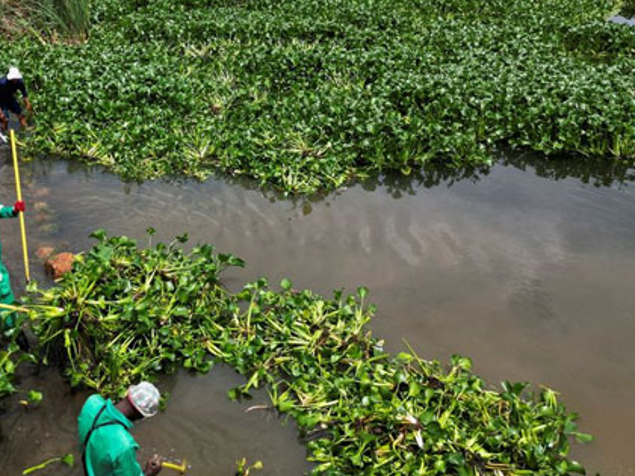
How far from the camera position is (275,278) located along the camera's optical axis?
7.38 meters

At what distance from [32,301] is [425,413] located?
162 inches

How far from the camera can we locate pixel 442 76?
40.2 ft

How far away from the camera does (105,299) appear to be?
5685mm

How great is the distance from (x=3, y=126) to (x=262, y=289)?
6031 millimetres

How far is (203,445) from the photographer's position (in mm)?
5157

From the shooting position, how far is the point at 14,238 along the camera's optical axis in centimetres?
762

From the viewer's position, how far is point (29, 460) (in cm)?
478

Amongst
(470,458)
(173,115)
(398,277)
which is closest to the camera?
(470,458)

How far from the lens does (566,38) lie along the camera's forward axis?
53.9 ft

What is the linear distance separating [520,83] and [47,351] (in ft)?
32.3

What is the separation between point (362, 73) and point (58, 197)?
6.68m

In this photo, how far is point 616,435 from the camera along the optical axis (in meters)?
5.81

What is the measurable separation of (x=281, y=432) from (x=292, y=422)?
149 millimetres

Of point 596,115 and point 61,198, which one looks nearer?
point 61,198

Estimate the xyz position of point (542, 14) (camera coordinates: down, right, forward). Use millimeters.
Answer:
(-6083, 5988, 17703)

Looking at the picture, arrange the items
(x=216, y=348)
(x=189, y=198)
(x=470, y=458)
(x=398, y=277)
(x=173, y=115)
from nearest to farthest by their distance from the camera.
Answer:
(x=470, y=458) < (x=216, y=348) < (x=398, y=277) < (x=189, y=198) < (x=173, y=115)

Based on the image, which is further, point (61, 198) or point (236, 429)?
point (61, 198)

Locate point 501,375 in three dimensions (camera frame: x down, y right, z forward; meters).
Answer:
(1.31, 1.72, 6.28)

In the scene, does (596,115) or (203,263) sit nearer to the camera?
(203,263)

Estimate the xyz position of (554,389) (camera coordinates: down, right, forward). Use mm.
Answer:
(1407, 2167, 6198)

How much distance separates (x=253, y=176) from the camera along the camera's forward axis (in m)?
9.58

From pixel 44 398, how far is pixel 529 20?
16.1m
